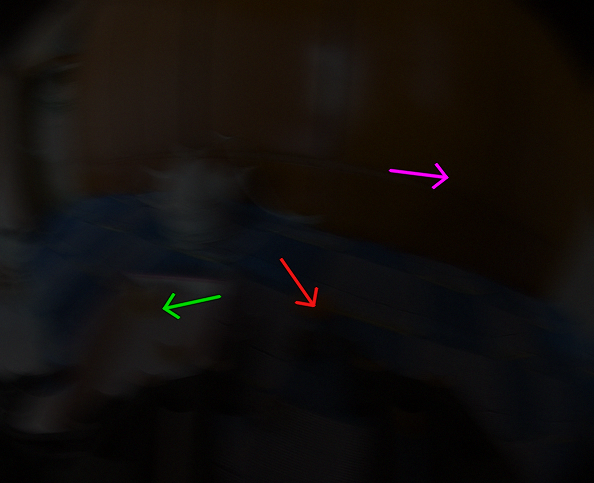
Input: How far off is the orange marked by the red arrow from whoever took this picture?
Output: 30.5 centimeters
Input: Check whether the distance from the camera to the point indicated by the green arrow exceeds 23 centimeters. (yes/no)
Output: Yes
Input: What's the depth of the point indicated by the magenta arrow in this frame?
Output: 36.9 centimeters
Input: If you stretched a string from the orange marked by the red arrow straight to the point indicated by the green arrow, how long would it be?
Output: 22.4 centimeters
